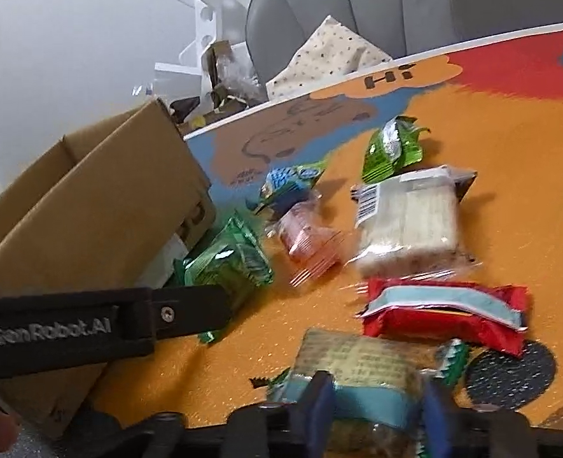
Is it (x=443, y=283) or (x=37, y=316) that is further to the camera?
(x=443, y=283)

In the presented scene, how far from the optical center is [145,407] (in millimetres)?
234

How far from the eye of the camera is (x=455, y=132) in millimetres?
323

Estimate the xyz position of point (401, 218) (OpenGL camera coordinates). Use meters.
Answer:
(0.057, 0.005, -0.222)

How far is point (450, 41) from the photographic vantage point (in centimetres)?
87.1

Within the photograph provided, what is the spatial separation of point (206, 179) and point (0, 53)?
244.0 centimetres

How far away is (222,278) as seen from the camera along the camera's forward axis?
9.92 inches

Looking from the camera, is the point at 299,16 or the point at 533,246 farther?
the point at 299,16

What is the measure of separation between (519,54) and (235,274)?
0.356 metres

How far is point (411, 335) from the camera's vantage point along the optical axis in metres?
0.186

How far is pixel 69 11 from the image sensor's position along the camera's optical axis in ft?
6.274

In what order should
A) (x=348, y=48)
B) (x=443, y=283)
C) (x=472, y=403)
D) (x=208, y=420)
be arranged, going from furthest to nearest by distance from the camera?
1. (x=348, y=48)
2. (x=208, y=420)
3. (x=443, y=283)
4. (x=472, y=403)

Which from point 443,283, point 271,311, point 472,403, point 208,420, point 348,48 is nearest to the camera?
point 472,403

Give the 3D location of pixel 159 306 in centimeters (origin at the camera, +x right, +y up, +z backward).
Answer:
(-3.9, -2.3, -14.7)

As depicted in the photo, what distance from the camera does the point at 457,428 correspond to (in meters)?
0.087

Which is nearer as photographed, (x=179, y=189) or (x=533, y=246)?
(x=533, y=246)

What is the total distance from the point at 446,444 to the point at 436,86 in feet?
1.257

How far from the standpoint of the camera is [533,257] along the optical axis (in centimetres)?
20.0

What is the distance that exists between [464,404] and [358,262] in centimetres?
8.6

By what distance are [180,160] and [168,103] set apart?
1633 mm

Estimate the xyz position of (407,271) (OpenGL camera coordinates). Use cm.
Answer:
(5.7, -1.9, -21.2)

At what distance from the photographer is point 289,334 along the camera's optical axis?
0.231 m

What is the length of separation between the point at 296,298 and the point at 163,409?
9.2cm
